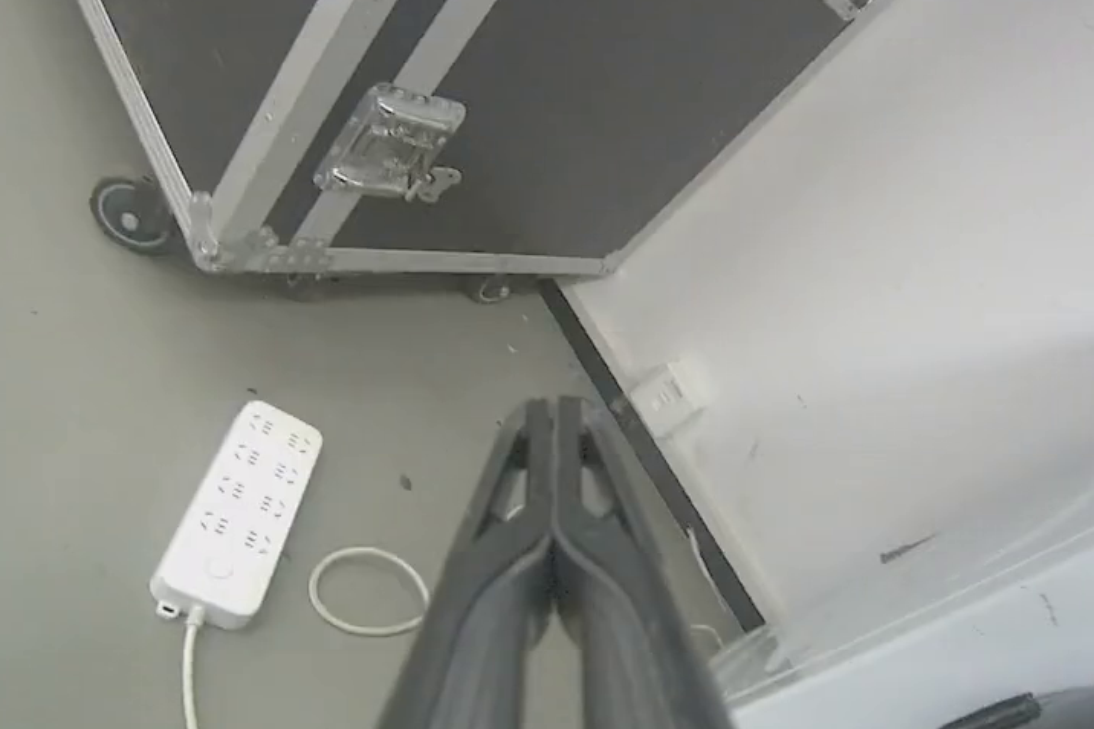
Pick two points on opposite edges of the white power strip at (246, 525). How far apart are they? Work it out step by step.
Real size ~ 10.1 cm
Opposite edges: (192, 498), (284, 544)
Apparent size = sqrt((284 - 192)**2 + (544 - 498)**2) = 103 px
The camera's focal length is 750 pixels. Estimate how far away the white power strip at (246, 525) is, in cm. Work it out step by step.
Distance = focal length * real size / apparent size = 750 * 10.1 / 103 = 73.5 cm
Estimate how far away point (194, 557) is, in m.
0.705
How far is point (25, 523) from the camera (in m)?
0.659
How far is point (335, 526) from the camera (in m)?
0.858
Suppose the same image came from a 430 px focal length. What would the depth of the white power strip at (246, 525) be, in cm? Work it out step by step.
Distance = focal length * real size / apparent size = 430 * 10.1 / 103 = 42.2 cm
